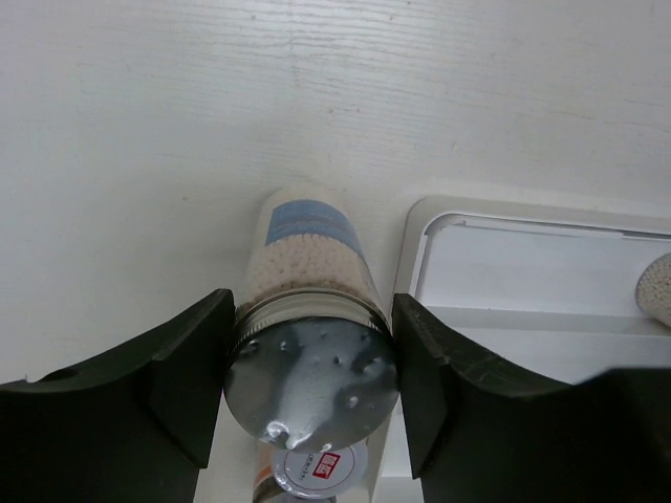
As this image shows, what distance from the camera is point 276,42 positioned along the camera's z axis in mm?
258

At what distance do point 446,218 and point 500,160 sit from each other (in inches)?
2.98

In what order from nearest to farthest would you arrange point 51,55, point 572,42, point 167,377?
1. point 167,377
2. point 51,55
3. point 572,42

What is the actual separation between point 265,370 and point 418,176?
0.22 meters

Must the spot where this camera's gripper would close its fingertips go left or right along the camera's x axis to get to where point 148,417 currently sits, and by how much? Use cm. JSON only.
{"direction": "left", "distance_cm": 1.9}

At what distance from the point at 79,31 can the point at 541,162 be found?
1.050ft

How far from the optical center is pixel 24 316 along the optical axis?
0.30m

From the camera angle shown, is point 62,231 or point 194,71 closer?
point 194,71

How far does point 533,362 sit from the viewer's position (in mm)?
355

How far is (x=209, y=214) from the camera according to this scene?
0.956 ft

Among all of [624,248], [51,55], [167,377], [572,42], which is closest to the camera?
[167,377]

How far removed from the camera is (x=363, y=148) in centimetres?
28.6

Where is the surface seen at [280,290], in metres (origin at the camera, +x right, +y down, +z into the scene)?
(-0.014, 0.011, 0.126)

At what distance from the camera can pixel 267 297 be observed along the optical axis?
12.6 cm

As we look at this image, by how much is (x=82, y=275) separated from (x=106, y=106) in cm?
12.1

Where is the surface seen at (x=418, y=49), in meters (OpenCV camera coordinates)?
(0.060, -0.135, 0.268)

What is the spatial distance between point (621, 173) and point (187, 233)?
12.89 inches

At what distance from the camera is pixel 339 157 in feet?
0.94

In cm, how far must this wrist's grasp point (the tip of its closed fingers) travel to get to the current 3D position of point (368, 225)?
16.4

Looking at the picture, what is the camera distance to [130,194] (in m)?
0.28

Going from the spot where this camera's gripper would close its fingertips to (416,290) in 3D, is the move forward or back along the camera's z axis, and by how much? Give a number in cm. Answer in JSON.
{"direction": "forward", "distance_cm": 13.1}

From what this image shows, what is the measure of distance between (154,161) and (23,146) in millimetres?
82

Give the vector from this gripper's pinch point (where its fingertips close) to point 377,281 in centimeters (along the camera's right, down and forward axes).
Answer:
(4.5, 0.3, 17.3)

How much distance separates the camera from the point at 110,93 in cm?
25.9

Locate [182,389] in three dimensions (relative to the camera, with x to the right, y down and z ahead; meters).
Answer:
(-0.024, 0.022, 0.068)

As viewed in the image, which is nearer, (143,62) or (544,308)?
(143,62)

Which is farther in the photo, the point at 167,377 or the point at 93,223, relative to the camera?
the point at 93,223
